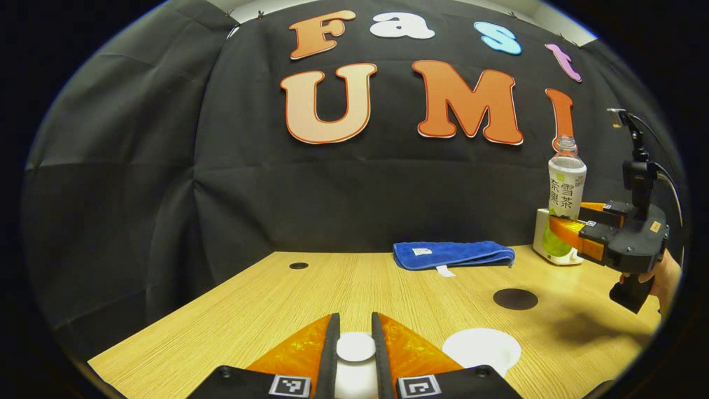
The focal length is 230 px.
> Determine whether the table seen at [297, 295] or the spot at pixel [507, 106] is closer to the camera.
The table seen at [297, 295]
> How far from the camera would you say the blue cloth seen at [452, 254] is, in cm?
About 59.0 cm
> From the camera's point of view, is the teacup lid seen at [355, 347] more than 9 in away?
No
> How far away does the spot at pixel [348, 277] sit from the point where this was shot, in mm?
About 526 mm
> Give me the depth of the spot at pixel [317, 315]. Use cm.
About 33.6 cm
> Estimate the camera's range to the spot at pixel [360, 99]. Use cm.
About 64.5 cm
